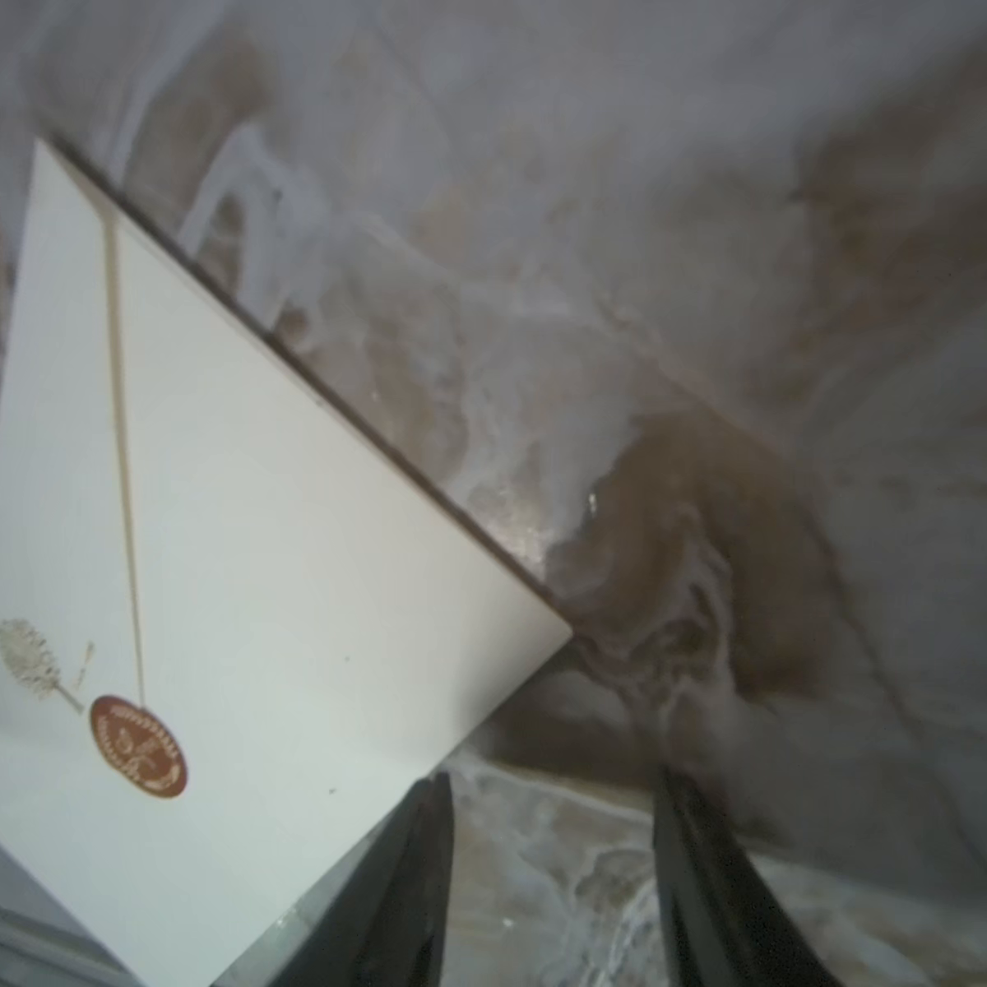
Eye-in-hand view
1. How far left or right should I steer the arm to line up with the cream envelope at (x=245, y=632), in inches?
left 2.5
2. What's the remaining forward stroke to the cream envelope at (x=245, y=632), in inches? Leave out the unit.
1.0
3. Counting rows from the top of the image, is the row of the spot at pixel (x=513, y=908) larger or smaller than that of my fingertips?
larger
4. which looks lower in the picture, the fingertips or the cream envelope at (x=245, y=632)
the fingertips
